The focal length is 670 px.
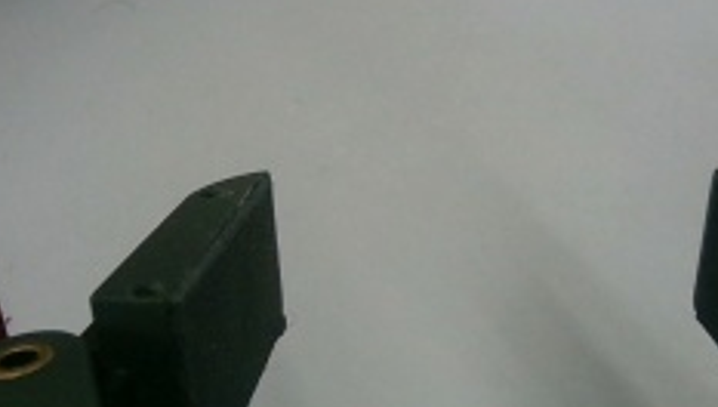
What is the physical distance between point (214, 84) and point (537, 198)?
0.416ft

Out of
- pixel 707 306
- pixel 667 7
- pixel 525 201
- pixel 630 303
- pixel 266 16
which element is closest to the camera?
pixel 707 306

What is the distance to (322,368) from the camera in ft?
0.546

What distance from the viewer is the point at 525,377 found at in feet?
0.480

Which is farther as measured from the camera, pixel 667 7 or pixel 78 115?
pixel 78 115

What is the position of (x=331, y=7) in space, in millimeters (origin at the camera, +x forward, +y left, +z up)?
(247, 9, 70)

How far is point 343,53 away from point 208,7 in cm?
7.2

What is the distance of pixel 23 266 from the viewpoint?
224mm

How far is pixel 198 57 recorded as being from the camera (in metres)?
0.256

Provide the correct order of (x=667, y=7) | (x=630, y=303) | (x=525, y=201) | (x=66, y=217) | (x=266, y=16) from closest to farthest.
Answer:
(x=630, y=303)
(x=525, y=201)
(x=667, y=7)
(x=66, y=217)
(x=266, y=16)

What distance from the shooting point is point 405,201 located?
0.611 ft

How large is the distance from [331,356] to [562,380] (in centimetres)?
5.7

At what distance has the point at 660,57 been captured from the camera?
0.604 ft

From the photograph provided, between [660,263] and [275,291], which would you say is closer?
[275,291]

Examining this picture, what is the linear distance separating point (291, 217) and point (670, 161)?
10.5 centimetres

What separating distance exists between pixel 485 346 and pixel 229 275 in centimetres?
8.5

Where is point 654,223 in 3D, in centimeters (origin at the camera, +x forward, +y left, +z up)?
(15.6, -7.2, -0.5)

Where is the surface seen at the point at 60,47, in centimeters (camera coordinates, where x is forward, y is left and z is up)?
(29.1, 12.0, 6.3)

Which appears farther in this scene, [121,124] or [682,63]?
[121,124]

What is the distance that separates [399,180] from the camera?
0.627 feet

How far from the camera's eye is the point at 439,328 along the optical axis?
161 millimetres

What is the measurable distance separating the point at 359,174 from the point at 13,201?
0.127 metres

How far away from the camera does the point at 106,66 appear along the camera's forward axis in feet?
0.894
